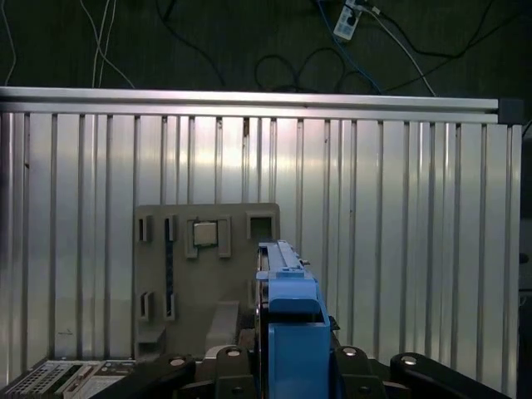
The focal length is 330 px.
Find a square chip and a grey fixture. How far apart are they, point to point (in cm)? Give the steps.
Square chip: pixel (204, 235), depth ~ 46.8 cm
Grey fixture: pixel (208, 283), depth ~ 47.7 cm
Offset in the image plane ~ 6.9 cm
Depth offset = 47.7 - 46.8 = 0.9 cm
Distance = sqrt(offset in the image plane**2 + depth offset**2) = sqrt(6.9**2 + 0.9**2) = 7.0 cm
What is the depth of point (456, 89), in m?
1.36
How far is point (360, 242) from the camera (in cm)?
49.2
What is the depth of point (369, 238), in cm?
49.2
